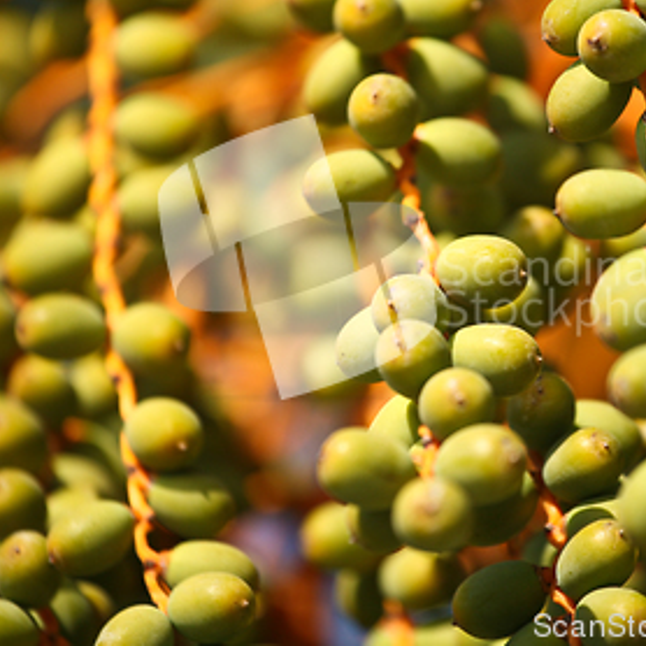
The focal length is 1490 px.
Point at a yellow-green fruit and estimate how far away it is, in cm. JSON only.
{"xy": [212, 607], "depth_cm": 35.0}
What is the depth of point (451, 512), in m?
0.308
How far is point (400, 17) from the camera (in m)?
0.388
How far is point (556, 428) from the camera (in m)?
0.356
